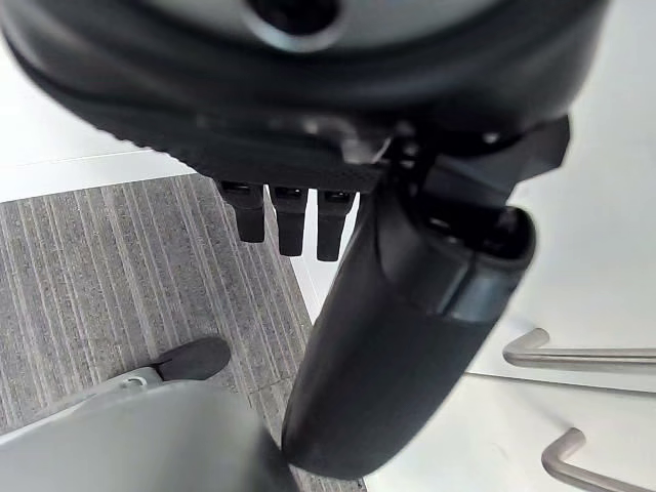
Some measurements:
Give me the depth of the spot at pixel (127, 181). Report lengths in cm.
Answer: 54.4
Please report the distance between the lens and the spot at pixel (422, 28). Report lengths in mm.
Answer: 42
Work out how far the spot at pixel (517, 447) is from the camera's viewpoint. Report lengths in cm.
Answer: 22.7
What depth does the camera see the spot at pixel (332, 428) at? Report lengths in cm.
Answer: 7.3
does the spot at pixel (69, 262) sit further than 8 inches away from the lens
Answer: Yes
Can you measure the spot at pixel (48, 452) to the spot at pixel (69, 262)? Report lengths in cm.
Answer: 51.8
